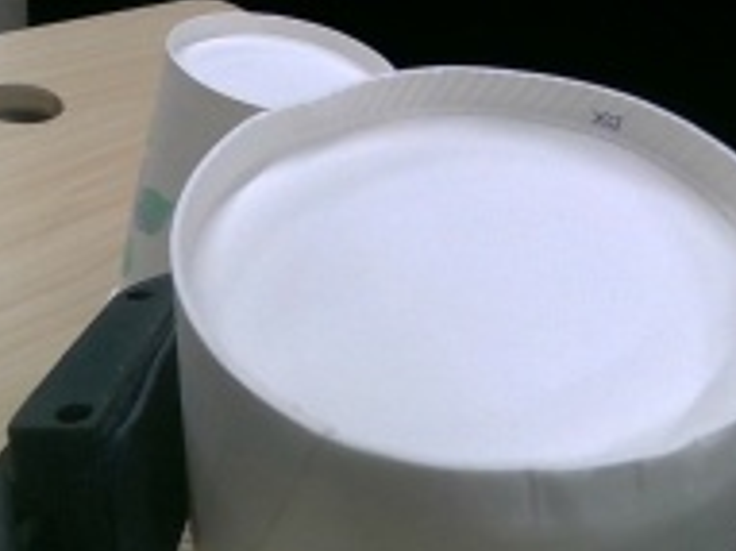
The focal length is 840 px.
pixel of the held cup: (210, 82)
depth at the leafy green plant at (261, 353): Not in the image
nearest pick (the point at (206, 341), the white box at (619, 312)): No white box in view
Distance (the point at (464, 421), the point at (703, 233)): 1.3 inches
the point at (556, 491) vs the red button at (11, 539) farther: Not in this picture
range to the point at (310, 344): 2.8 inches
